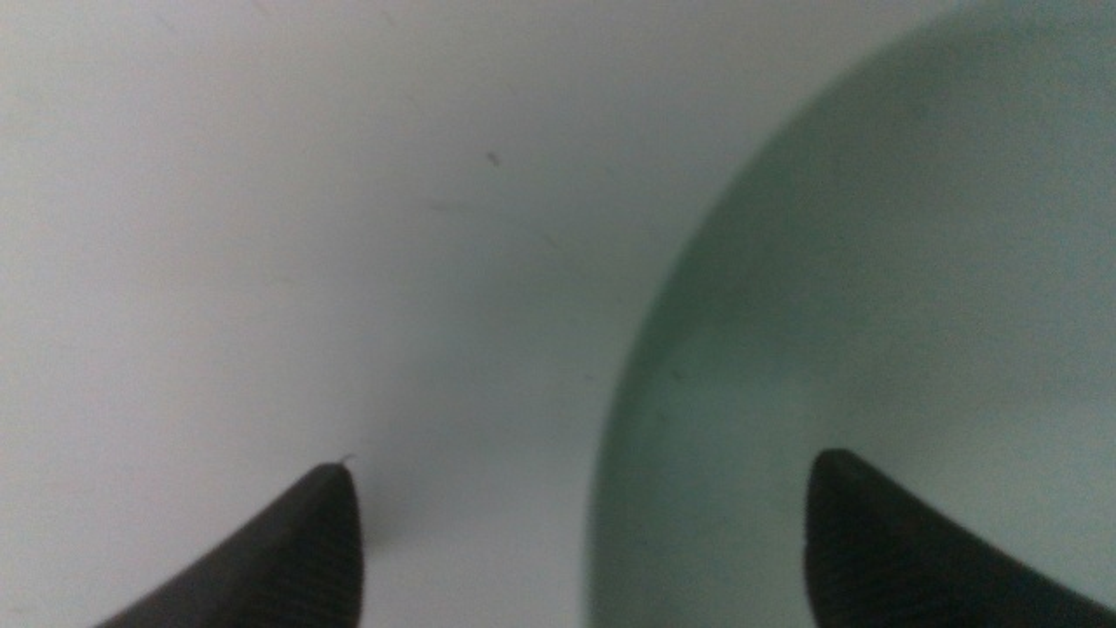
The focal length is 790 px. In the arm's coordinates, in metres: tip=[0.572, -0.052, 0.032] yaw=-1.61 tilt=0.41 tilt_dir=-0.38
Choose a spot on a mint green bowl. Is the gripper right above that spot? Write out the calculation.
Mint green bowl: pixel (872, 332)
Where the gripper would land: (560, 486)
Offset right in the image: about 0.061 m
Offset up in the image: about 0.026 m
Image right, in the arm's axes = (cos(yaw), sin(yaw)) = (cos(-1.61), sin(-1.61)) = (-0.039, -0.999)
Image up, in the arm's axes = (-sin(yaw), cos(yaw)) = (0.999, -0.039)
Move = offset right * image right + offset up * image up = 0.061 * (-0.039, -0.999) + 0.026 * (0.999, -0.039) = (0.024, -0.062) m
New position = tip + move = (0.572, -0.052) + (0.024, -0.062) = (0.596, -0.114) m
Distance to move = sqrt(0.024^2 + (-0.062)^2) = 0.066 m
Lined up (within 0.02 m)? 0.066 >= 0.02, so no
